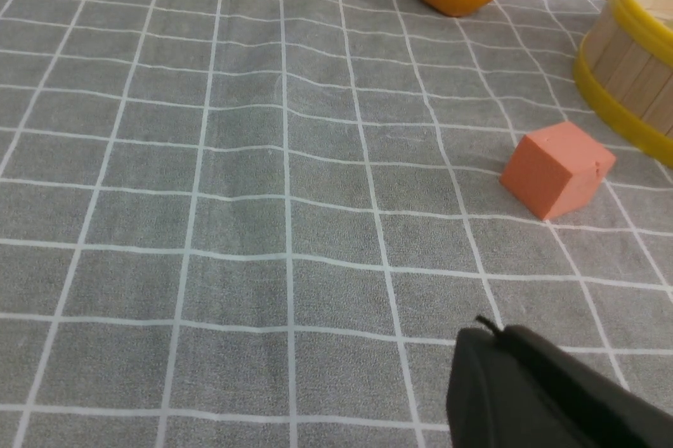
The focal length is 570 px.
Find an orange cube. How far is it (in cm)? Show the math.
Pixel: (561, 163)
Endpoints: (527, 207), (584, 132)
Apparent size = √((584 − 527)² + (207 − 132)²) = 94 px
Real size ≈ 5.1 cm
Depth = focal length × real size ÷ apparent size = 570 × 5.1 ÷ 94 = 30.9 cm
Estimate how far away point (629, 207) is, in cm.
33.4
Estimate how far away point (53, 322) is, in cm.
23.5
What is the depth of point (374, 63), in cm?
41.2
